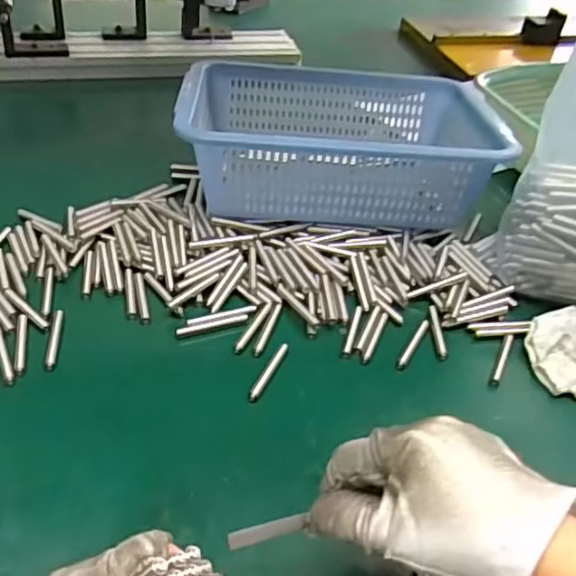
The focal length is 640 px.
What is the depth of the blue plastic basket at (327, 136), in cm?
65.7
